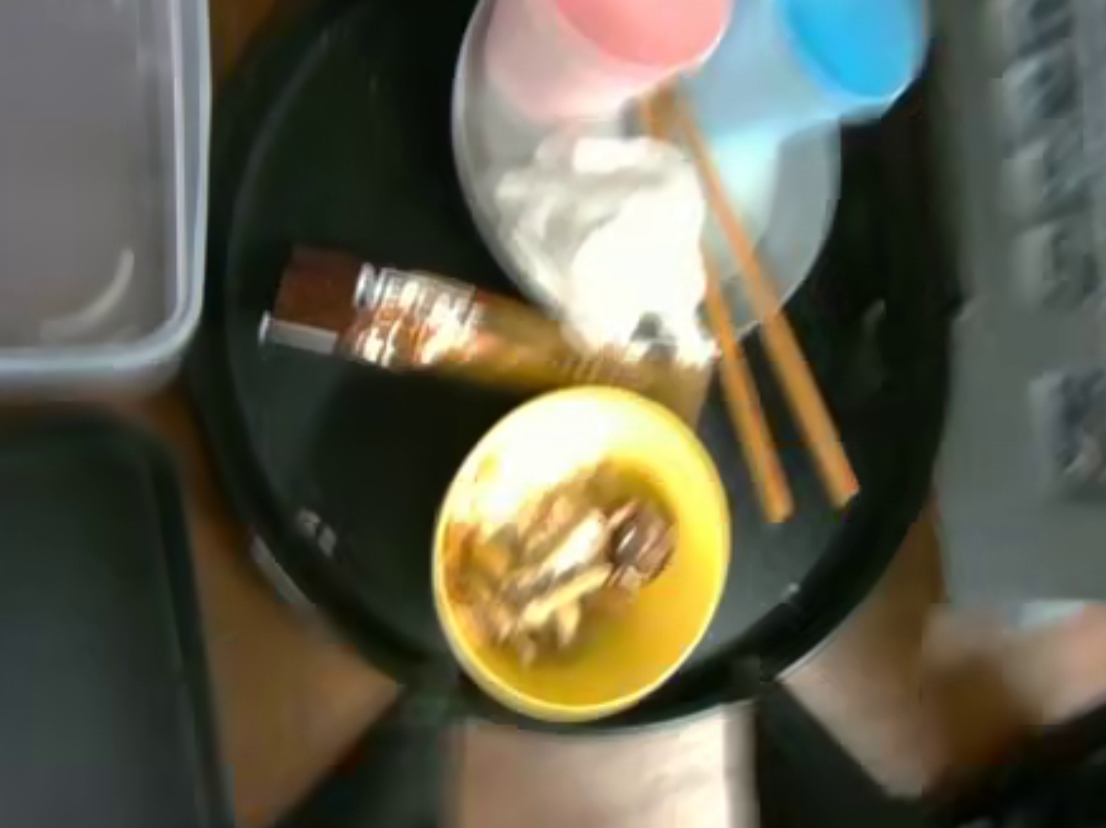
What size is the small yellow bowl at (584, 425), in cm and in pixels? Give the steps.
True span ≈ 12.3 cm
Opposite edges: (479, 682), (681, 423)
Apparent span = √((681 − 479)² + (682 − 423)²) = 328 px
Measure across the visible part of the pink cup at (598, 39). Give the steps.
True span ≈ 8.6 cm
Opposite edges: (488, 39), (718, 39)
Apparent span = 718 − 488 = 230 px
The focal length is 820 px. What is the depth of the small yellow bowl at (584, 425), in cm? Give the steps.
Depth = focal length × true span ÷ apparent span = 820 × 12.3 ÷ 328 = 30.8 cm
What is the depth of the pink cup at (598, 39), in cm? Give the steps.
Depth = focal length × true span ÷ apparent span = 820 × 8.6 ÷ 230 = 30.7 cm
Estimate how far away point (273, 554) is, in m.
0.285
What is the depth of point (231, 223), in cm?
29.4
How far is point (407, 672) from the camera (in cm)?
31.1
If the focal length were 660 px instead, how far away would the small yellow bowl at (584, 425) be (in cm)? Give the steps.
Depth = focal length × true span ÷ apparent span = 660 × 12.3 ÷ 328 = 24.8 cm
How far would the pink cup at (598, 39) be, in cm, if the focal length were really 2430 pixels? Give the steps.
Depth = focal length × true span ÷ apparent span = 2430 × 8.6 ÷ 230 = 90.9 cm
